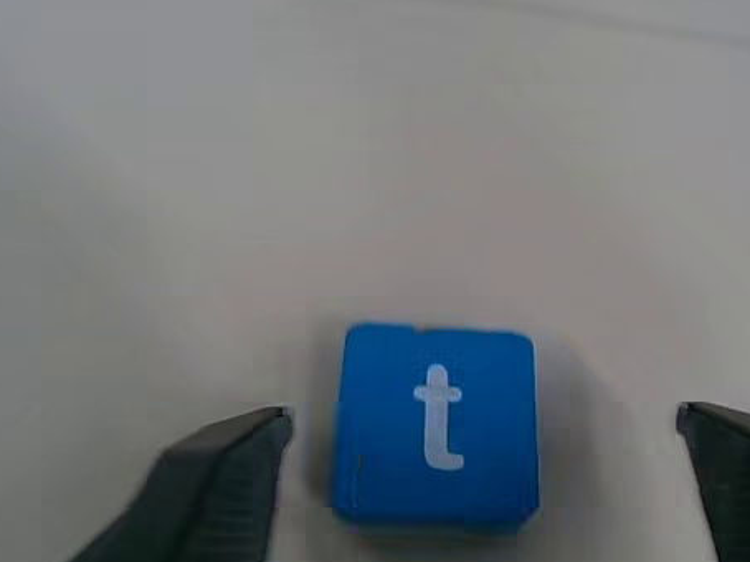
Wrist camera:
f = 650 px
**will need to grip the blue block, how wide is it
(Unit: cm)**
Maybe 3.2 cm.

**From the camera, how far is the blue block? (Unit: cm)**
10.4 cm, roughly.

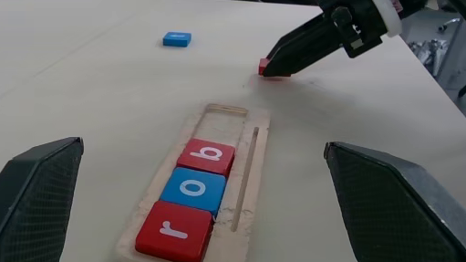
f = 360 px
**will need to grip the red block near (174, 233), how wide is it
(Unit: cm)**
Maybe 3.0 cm.

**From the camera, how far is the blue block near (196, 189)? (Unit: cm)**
18.6 cm, roughly.

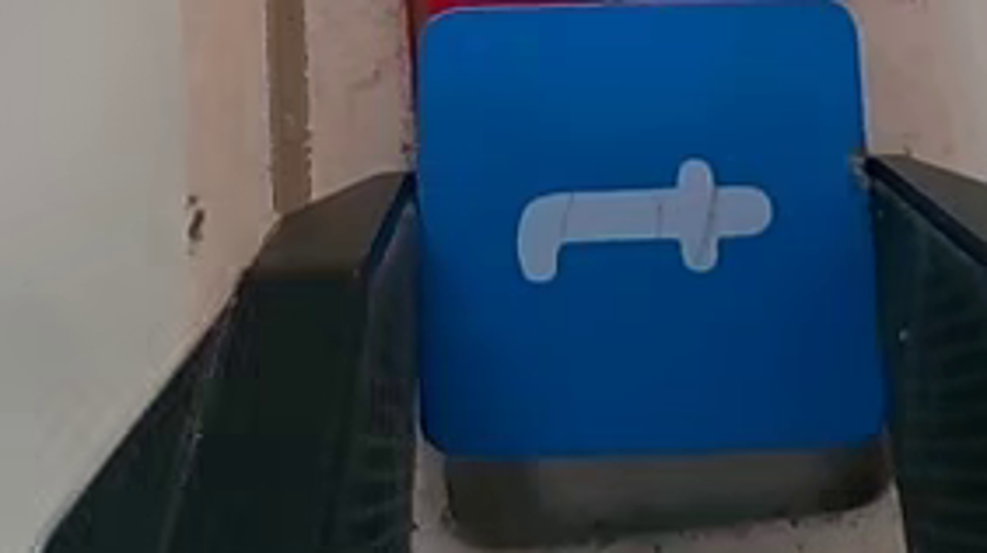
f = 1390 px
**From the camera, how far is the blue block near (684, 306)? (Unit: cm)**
9.1 cm, roughly.

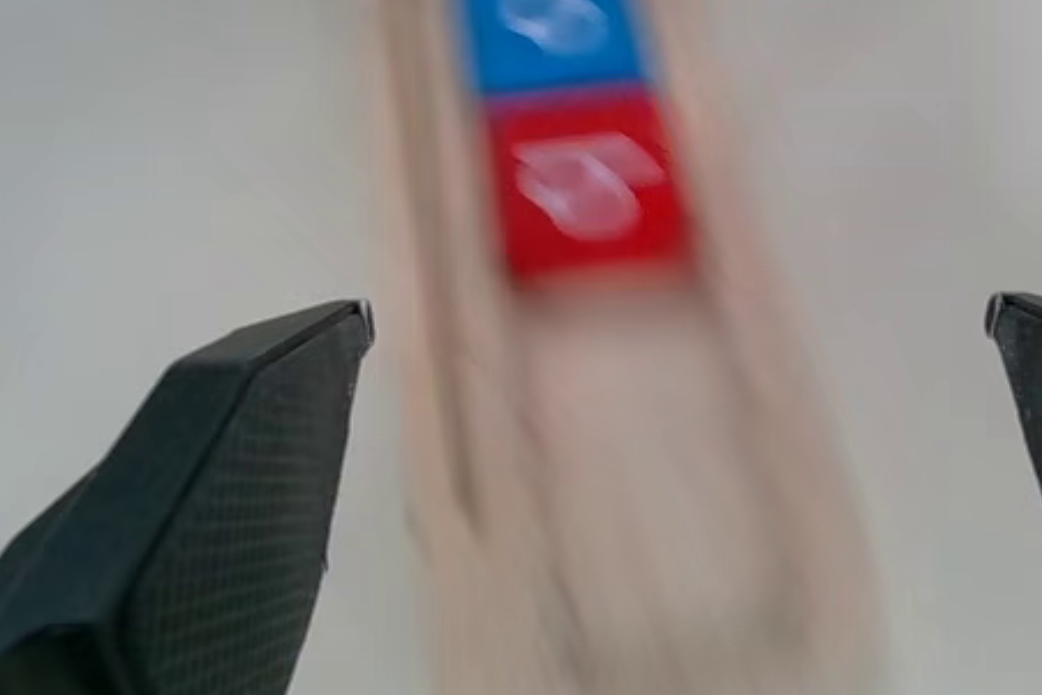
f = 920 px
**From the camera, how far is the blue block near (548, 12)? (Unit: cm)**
15.9 cm, roughly.

